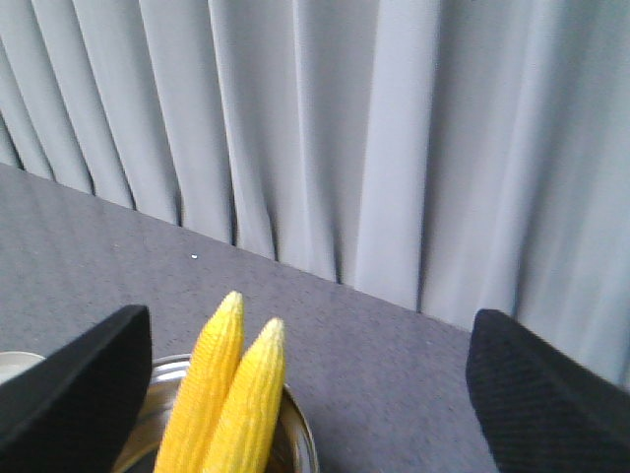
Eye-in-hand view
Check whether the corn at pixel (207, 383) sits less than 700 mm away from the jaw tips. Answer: Yes
